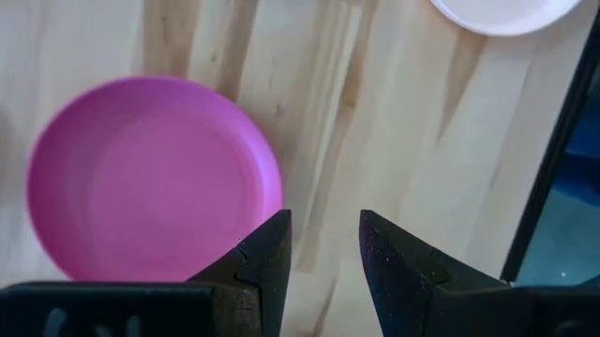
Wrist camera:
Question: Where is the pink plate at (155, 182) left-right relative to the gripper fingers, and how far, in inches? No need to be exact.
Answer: 5 inches left.

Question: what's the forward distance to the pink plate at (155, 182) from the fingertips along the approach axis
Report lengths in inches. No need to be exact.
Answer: The pink plate at (155, 182): 6 inches.

